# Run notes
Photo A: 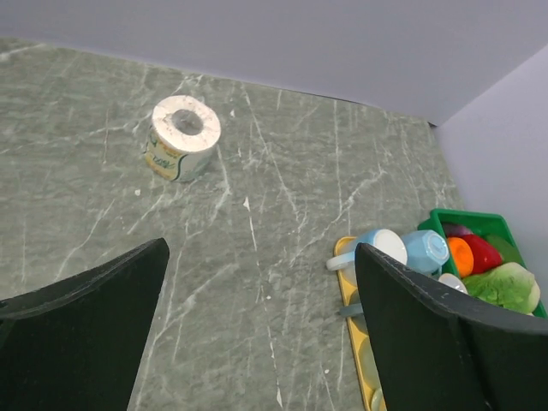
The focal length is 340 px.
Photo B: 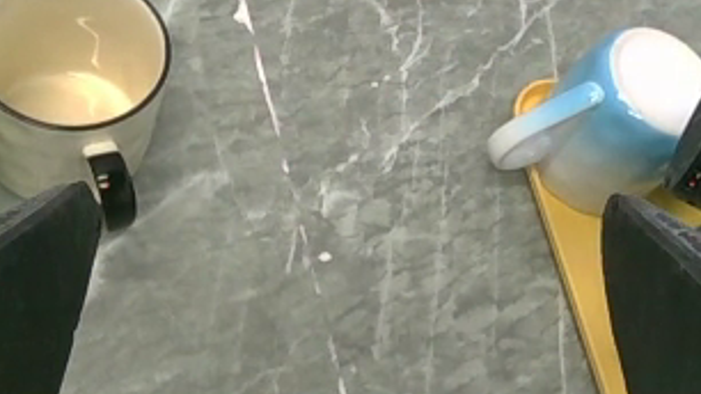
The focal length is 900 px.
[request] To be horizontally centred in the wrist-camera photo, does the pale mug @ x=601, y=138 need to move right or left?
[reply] left
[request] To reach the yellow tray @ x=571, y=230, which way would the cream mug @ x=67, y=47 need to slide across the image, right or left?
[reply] right
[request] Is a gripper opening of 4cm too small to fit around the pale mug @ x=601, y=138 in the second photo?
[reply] Yes
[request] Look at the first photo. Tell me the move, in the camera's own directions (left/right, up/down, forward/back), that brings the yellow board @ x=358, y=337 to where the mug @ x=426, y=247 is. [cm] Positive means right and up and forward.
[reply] [11, 15, 0]
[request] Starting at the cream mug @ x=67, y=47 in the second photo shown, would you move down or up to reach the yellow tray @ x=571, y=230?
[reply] down
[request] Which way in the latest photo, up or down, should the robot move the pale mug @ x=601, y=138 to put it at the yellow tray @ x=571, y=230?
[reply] down
